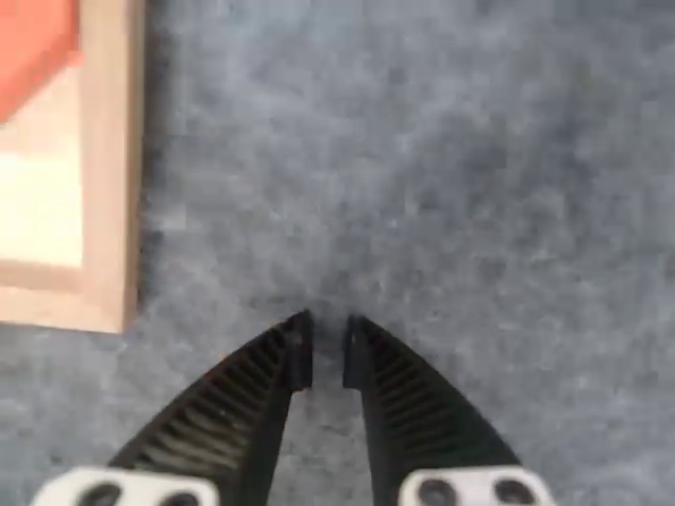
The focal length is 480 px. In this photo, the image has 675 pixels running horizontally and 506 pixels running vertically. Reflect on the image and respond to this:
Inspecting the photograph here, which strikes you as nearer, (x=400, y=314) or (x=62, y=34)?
(x=62, y=34)

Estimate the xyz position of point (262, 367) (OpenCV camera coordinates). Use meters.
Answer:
(-0.015, 0.026, 0.103)

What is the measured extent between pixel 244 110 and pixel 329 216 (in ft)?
0.099

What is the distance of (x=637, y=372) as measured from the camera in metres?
0.126

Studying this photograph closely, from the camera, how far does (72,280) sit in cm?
10.8

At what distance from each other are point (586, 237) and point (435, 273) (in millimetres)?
37

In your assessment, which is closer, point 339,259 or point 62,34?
point 62,34

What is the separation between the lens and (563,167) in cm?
10.9

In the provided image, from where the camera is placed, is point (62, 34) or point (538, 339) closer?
point (62, 34)

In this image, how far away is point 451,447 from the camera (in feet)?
0.269

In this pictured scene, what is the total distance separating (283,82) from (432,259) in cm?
5.3

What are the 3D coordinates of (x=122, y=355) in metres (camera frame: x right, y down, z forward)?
(-0.052, 0.027, 0.120)

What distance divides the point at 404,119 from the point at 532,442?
9.5 centimetres

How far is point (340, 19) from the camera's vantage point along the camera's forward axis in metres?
0.099

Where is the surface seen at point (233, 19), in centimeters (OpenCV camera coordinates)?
(-2.0, -4.7, 9.9)

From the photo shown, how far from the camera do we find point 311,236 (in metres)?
0.112

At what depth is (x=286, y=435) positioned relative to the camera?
4.98 inches

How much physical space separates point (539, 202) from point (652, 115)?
0.099 feet

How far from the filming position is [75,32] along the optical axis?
9.0cm

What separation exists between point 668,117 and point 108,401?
150 millimetres

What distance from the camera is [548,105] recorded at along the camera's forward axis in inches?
4.13
